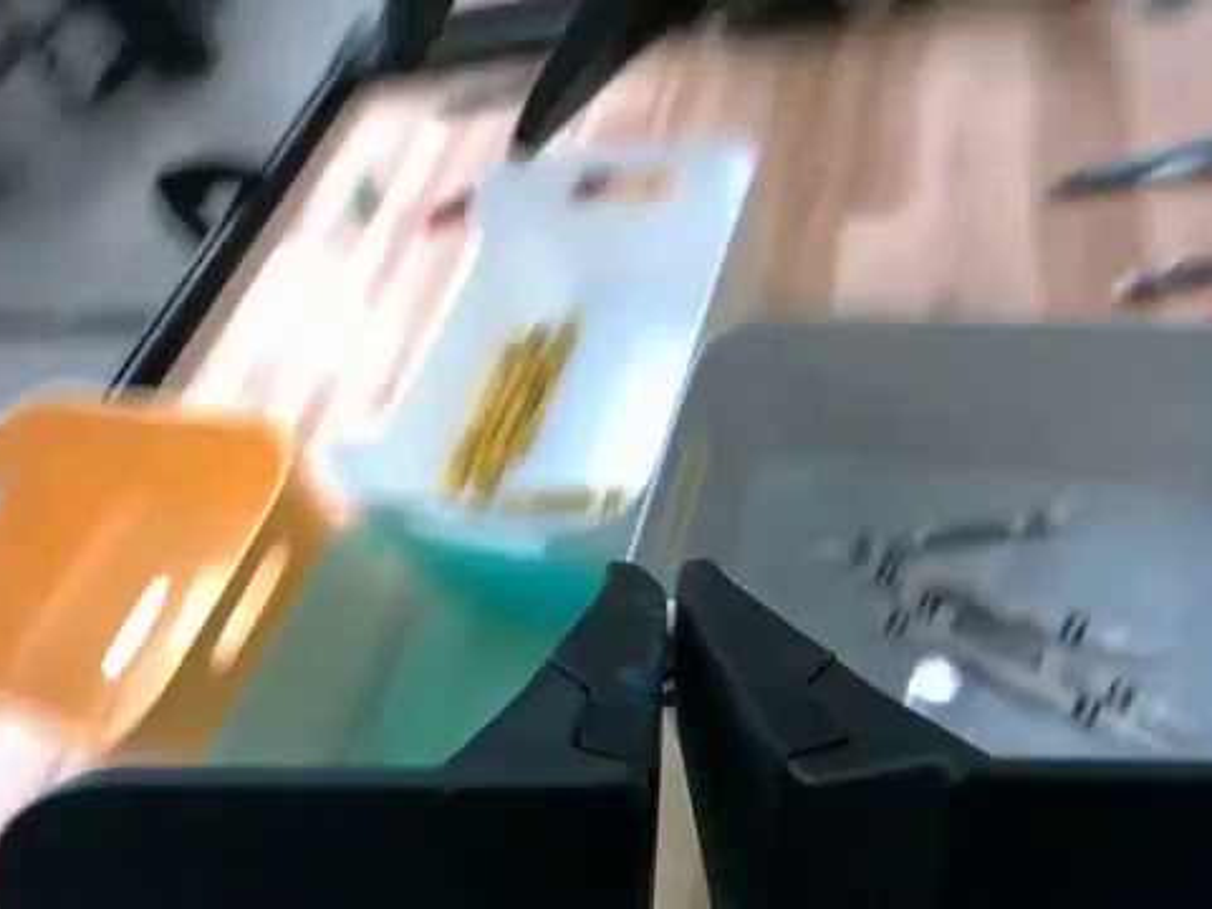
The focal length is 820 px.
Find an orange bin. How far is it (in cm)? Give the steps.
Position in the image: (84, 607)
Endpoints: (38, 714), (131, 404)
Apparent span = √((131 - 38)² + (714 - 404)²) = 324 px
Physical span ≈ 15.5 cm
Depth = focal length · physical span / apparent span = 820 · 15.5 / 324 = 39.2 cm
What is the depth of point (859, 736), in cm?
6.2
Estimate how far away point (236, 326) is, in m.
0.533
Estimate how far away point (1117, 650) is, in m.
0.263
